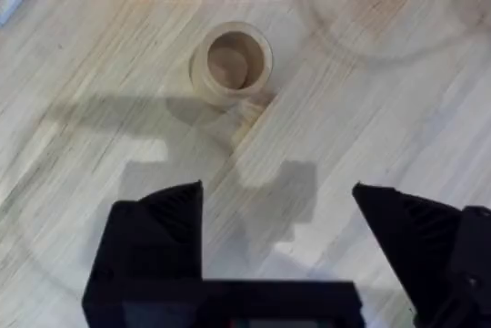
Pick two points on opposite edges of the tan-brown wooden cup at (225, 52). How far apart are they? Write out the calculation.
Real size ≈ 5.6 cm
Edges: (214, 28), (245, 97)
Size in the image = √((245 - 214)² + (97 - 28)²) = 76 px
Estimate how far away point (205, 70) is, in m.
0.250
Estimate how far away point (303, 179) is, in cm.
32.7
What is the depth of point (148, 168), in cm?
30.8
